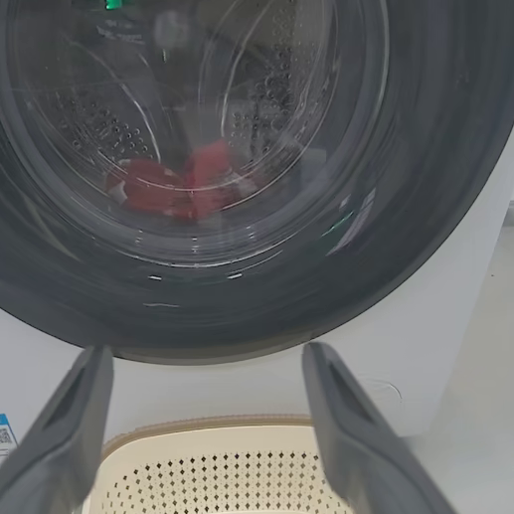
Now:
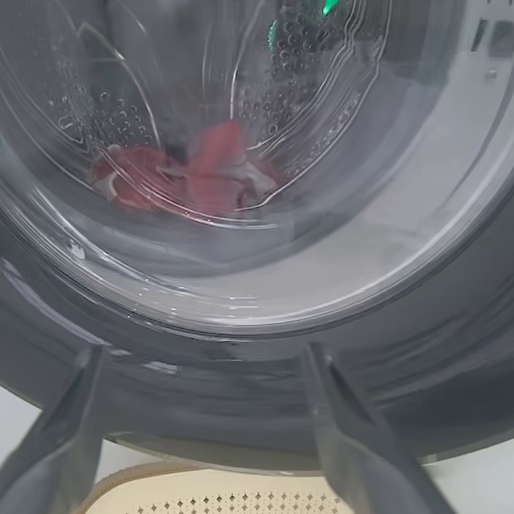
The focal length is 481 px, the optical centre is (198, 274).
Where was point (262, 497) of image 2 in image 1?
[252, 456]
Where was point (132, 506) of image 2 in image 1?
[140, 463]
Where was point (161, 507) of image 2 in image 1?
[165, 465]
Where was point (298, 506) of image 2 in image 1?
[283, 464]
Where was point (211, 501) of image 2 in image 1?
[208, 460]
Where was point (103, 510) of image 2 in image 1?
[115, 465]
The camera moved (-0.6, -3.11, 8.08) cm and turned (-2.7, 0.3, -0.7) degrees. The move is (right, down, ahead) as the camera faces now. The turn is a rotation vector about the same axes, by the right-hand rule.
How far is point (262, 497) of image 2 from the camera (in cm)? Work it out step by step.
Same point in image 1: (252, 456)
Lens distortion: small
With the camera's turn undone = (252, 456) rotated by (2.7, -0.3, 0.7) degrees = (247, 431)
Shift in y = 431 - 497 = -66 px
Pixels from centre = 431 - 274 = 157 px
Depth = (focal length × move down - pixels from centre × move ahead) / shift = (481 × (-3.11) - 157 × 8.08) / (-66) = (-1495.91 - 1268.56) / (-66) = -2764.47 / (-66) = 41.9 cm
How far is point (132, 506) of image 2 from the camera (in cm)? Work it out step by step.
Same point in image 1: (140, 463)
Lens distortion: small
With the camera's turn undone = (140, 463) rotated by (2.7, -0.3, 0.7) degrees = (136, 437)
Shift in y = 437 - 506 = -69 px
Pixels from centre = 437 - 274 = 163 px
Depth = (focal length × move down - pixels from centre × move ahead) / shift = (481 × (-3.11) - 163 × 8.08) / (-69) = (-1495.91 - 1317.04) / (-69) = -2812.95 / (-69) = 40.8 cm
